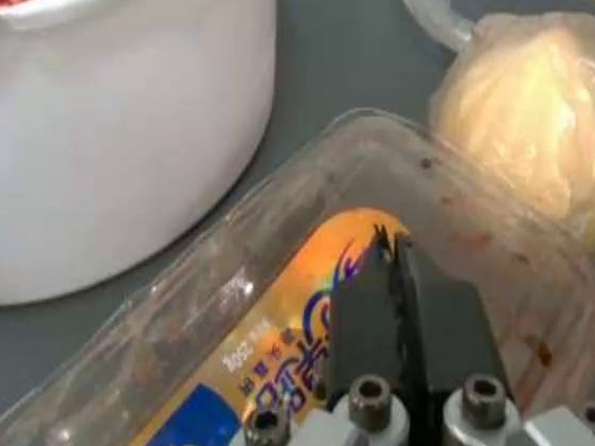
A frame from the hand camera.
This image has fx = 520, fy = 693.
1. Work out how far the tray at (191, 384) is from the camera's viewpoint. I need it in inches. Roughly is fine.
6 inches.
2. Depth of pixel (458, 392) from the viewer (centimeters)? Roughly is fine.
9 centimeters.
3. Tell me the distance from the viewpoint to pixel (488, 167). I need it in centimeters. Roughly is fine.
18 centimeters.
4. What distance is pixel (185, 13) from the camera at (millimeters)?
173 millimeters.
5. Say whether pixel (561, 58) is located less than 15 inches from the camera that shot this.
Yep.
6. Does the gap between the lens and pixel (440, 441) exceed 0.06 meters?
Yep.
